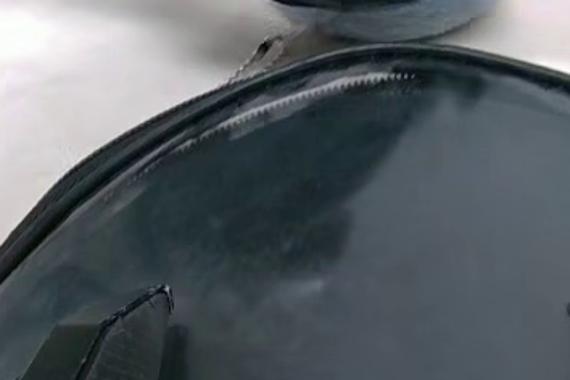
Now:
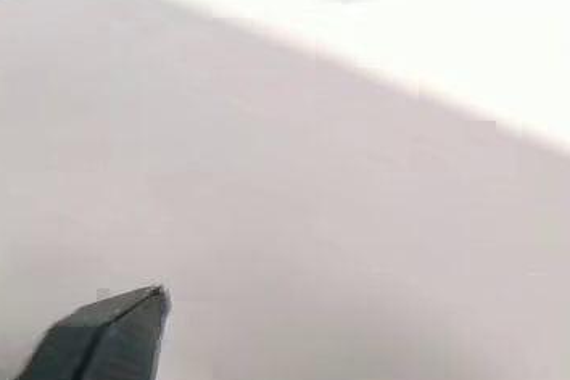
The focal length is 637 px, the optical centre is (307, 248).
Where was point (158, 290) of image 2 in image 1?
on the gripper
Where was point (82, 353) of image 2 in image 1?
on the gripper
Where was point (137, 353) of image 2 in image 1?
on the gripper
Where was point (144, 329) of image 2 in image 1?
on the gripper
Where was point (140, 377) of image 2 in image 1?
on the gripper
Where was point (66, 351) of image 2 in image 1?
on the gripper
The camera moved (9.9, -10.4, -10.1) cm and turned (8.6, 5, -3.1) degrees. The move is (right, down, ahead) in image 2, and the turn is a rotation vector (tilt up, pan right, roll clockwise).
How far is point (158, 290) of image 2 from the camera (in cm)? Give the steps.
In image 1: it moves with the camera, so can't triangulate
Depth by eye ≈ 10.4 cm
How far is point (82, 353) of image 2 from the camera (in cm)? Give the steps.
In image 1: it moves with the camera, so can't triangulate
Depth by eye ≈ 7.3 cm
